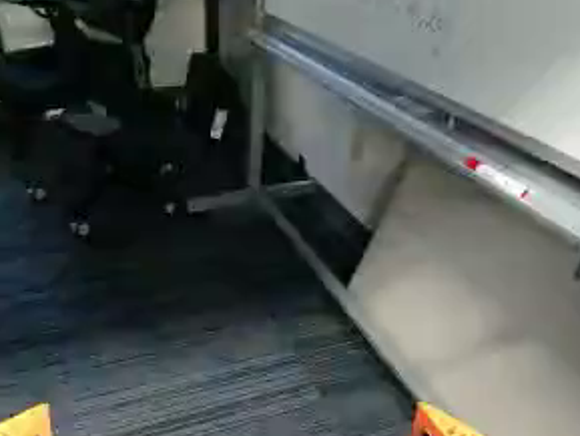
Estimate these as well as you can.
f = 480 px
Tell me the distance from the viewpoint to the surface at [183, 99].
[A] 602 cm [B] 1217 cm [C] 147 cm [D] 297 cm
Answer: D
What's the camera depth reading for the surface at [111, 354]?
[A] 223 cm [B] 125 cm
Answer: B
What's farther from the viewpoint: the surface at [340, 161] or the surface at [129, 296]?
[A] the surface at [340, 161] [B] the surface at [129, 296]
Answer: A
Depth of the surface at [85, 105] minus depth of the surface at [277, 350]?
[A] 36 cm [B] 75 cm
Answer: A
